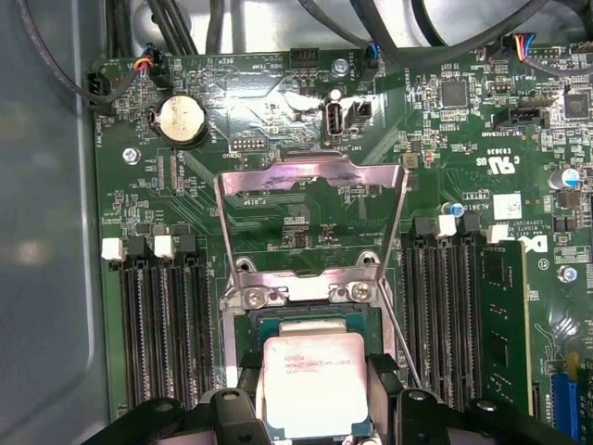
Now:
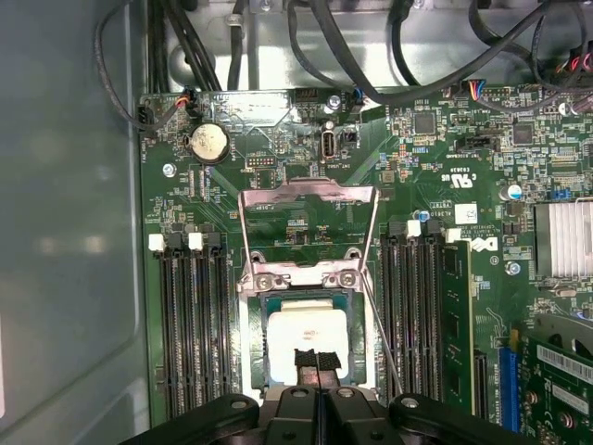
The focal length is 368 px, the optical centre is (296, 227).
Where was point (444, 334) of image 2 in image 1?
[484, 359]
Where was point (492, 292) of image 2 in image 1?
[541, 304]
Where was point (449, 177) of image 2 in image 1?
[486, 161]
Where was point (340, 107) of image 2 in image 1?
[348, 73]
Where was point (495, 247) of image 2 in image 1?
[544, 248]
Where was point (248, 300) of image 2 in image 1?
[235, 321]
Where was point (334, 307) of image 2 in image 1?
[348, 329]
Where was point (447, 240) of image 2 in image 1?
[490, 240]
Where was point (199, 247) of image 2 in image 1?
[169, 254]
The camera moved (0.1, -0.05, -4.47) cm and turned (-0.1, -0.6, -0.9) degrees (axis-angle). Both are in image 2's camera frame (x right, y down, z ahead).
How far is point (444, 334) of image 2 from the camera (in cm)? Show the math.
Same point in image 1: (484, 359)
Lens distortion: small
With the camera's turn undone = (484, 359) rotated by (0.1, 0.6, 0.9) degrees = (487, 362)
Disparity in x = 487 − 444 = 43 px
Pixels from centre = 487 − 296 = 191 px
Depth = (focal length × move right − pixels from centre × move ahead) ÷ disparity = (368 × 0.1 − 191 × (-4.47)) ÷ 43 = (36.8 − (-853.77)) ÷ 43 = 890.57 ÷ 43 = 20.7 cm
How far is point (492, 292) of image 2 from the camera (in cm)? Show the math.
Same point in image 1: (541, 304)
Lens distortion: small
With the camera's turn undone = (541, 304) rotated by (0.1, 0.6, 0.9) degrees = (545, 308)
Disparity in x = 545 − 492 = 53 px
Pixels from centre = 545 − 296 = 249 px
Depth = (focal length × move right − pixels from centre × move ahead) ÷ disparity = (368 × 0.1 − 249 × (-4.47)) ÷ 53 = (36.8 − (-1113.03)) ÷ 53 = 1149.83 ÷ 53 = 21.7 cm
